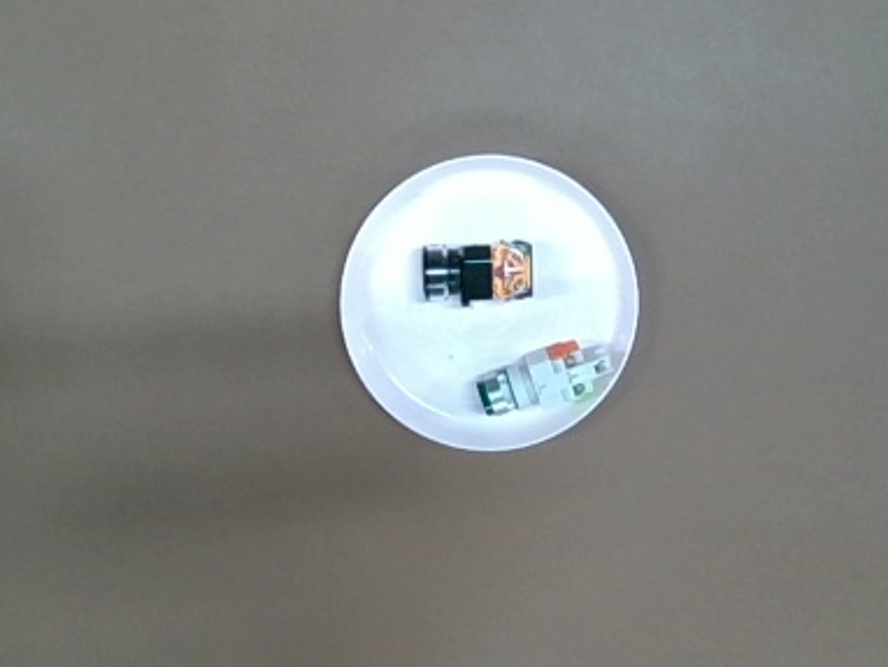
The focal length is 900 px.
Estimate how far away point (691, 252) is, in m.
0.567
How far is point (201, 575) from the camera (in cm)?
61.1
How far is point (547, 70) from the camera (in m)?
0.544
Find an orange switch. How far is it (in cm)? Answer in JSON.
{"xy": [477, 273], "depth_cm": 54.1}
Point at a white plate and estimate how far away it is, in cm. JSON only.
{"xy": [396, 354], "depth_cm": 57.4}
